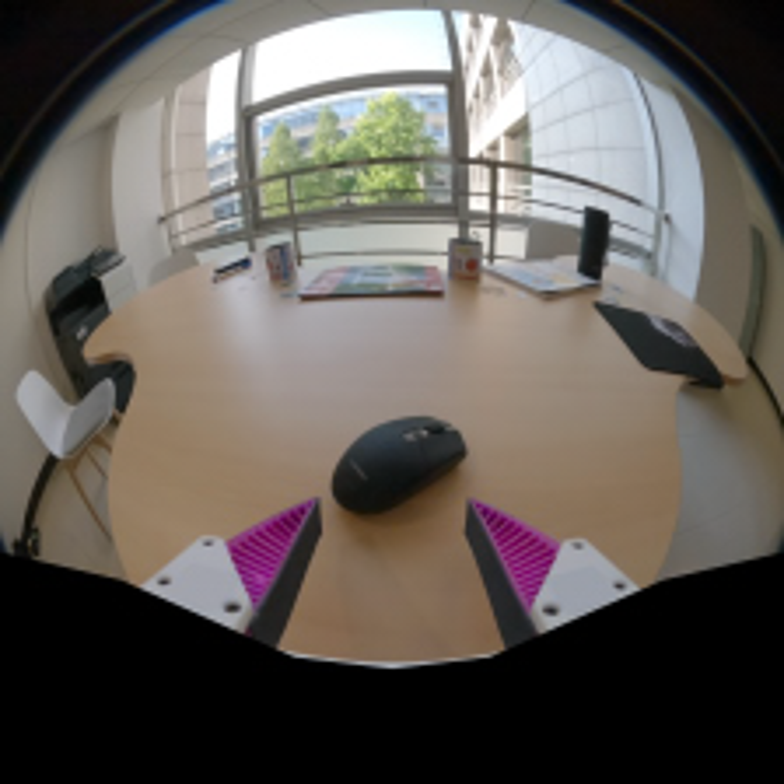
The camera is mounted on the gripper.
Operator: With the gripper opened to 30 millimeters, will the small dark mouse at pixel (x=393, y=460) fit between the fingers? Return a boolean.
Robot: false
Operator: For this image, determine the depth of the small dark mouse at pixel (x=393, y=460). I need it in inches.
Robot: 8.2
